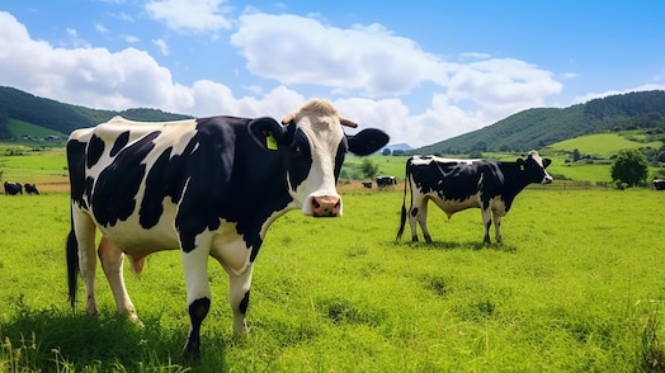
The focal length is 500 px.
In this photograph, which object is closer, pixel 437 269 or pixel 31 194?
pixel 437 269

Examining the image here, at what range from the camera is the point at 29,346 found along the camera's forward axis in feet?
12.6

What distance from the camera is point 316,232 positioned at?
49.2ft

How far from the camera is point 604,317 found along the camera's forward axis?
206 inches

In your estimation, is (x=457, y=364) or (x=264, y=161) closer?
(x=457, y=364)

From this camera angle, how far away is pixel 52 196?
3532cm

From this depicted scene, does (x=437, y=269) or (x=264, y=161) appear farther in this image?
(x=437, y=269)

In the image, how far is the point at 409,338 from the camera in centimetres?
503

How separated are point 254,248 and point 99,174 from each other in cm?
201

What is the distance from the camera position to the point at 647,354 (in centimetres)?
383

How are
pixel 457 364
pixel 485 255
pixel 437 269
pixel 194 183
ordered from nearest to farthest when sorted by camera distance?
pixel 457 364
pixel 194 183
pixel 437 269
pixel 485 255

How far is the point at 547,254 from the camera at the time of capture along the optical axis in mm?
11553

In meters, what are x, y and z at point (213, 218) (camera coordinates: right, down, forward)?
(-1.00, 0.27, 4.15)

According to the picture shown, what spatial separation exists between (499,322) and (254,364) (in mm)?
3106

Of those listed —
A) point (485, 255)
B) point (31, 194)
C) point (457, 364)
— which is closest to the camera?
point (457, 364)

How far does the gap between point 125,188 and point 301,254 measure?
6.00 m

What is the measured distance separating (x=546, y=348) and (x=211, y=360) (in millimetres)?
3173

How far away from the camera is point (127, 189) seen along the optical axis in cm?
474

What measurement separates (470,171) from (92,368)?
1166 cm

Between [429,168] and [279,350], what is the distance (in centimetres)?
1026

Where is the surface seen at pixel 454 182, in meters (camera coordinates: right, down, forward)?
(3.40, -0.12, 13.84)

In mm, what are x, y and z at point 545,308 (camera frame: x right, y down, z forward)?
(2551, 1472, 5970)

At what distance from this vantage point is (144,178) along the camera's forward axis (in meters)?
4.66
